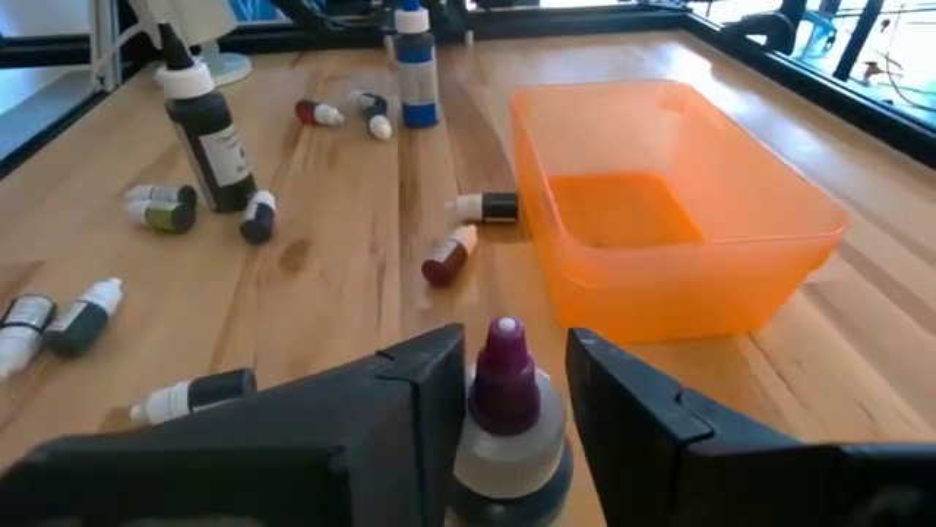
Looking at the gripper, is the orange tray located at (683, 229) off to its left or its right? right
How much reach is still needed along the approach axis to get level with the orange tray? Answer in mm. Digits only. 204
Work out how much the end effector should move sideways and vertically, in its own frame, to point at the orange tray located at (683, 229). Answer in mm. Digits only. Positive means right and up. 125, -31
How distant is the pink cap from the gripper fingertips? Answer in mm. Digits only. 24
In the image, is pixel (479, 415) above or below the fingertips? below
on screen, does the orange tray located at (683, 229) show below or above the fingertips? above
